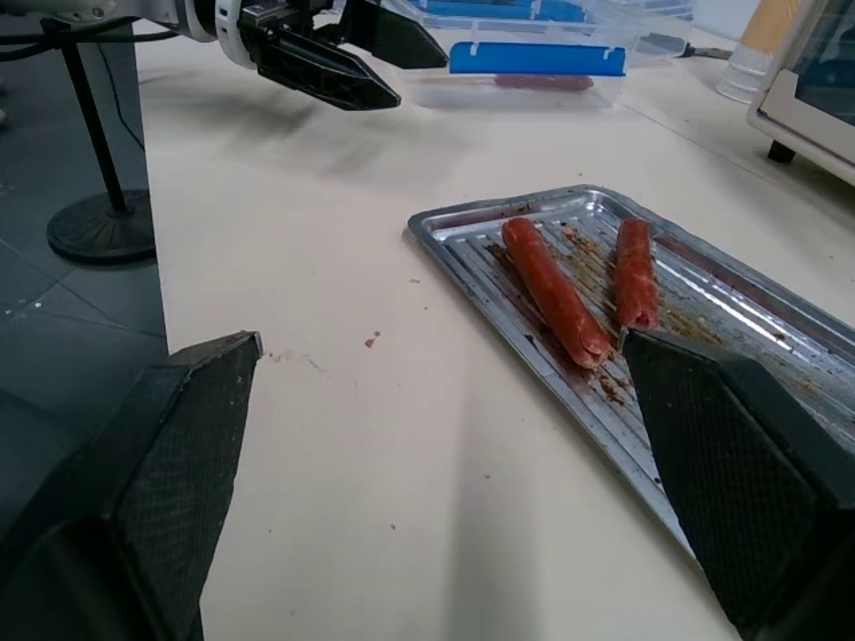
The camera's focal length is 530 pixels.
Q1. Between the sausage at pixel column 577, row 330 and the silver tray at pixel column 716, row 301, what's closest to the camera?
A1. The sausage

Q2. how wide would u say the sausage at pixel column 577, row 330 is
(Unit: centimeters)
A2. 1.7cm

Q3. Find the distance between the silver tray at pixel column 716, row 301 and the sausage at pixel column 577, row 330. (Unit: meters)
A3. 0.092m

